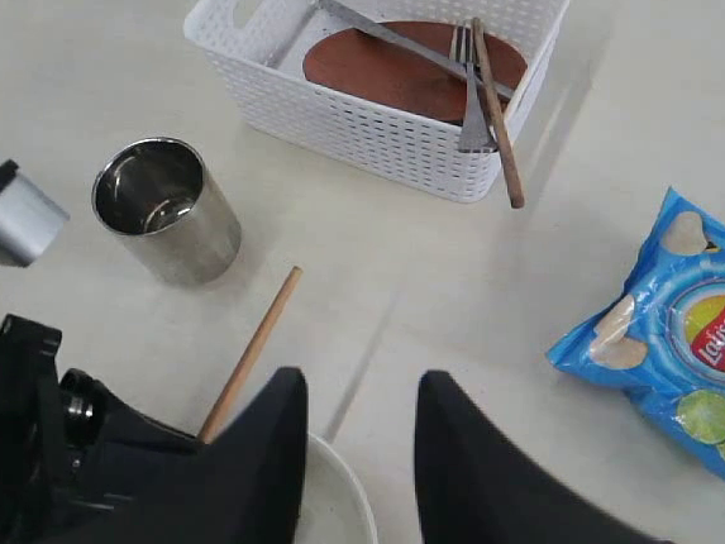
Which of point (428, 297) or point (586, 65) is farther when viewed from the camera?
point (586, 65)

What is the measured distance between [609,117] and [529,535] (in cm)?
41.5

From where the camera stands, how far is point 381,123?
0.361 meters

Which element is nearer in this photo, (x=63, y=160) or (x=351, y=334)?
(x=351, y=334)

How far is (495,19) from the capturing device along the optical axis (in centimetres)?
44.0

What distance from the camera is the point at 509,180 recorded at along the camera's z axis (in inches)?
10.79

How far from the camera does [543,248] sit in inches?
15.52

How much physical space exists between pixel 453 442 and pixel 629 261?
33.0 cm

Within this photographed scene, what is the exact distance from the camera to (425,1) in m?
0.461

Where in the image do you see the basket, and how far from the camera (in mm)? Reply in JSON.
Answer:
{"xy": [359, 129], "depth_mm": 379}

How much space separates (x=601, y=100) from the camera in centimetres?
43.6

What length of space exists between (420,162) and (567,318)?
0.420 ft

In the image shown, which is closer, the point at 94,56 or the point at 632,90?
the point at 632,90

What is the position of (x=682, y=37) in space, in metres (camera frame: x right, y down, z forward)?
(0.227, -0.167, 0.449)

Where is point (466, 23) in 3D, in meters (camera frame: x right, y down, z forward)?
(0.076, -0.181, 0.455)

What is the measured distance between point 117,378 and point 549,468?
0.262m

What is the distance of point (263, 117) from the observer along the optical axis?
431 millimetres

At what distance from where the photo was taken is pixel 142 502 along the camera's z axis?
7.0 centimetres
